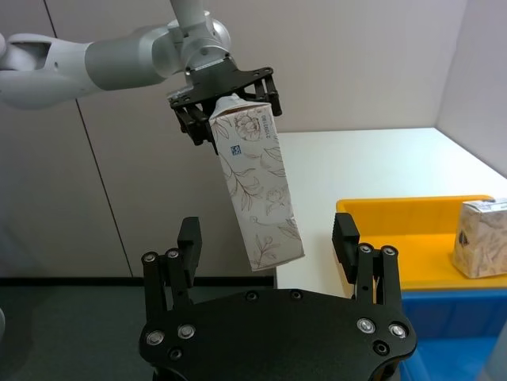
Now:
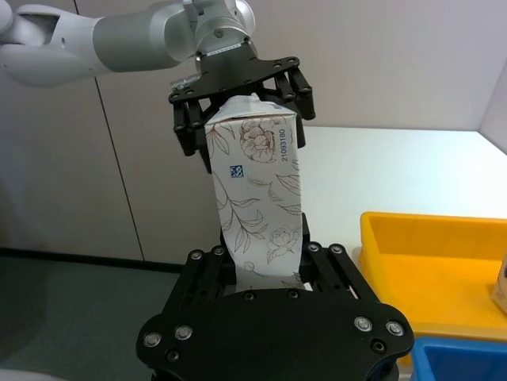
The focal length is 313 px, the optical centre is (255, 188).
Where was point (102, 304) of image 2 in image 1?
[93, 323]
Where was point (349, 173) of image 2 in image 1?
[324, 171]
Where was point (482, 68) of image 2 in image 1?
[431, 71]
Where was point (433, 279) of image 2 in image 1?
[403, 252]
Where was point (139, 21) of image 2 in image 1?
[128, 44]
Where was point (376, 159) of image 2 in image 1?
[347, 157]
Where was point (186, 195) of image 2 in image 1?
[171, 207]
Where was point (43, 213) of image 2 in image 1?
[26, 237]
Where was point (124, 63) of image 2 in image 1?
[115, 82]
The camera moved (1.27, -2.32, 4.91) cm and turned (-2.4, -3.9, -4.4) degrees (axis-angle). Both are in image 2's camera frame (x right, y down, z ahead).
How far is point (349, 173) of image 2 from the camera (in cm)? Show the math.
In image 1: (324, 171)
Lens distortion: small
Corrected for the turn = (324, 171) rotated by (2.4, 3.9, 4.4) degrees = (349, 164)
Parallax in y = 164 - 173 = -9 px, too small to triangulate
Estimated depth ≈ 64.9 cm
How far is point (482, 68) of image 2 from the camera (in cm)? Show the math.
In image 1: (431, 71)
Lens distortion: small
Corrected for the turn = (431, 71) rotated by (2.4, 3.9, 4.4) degrees = (473, 66)
Parallax in x = 473 - 482 = -9 px, too small to triangulate
Estimated depth ≈ 71.3 cm
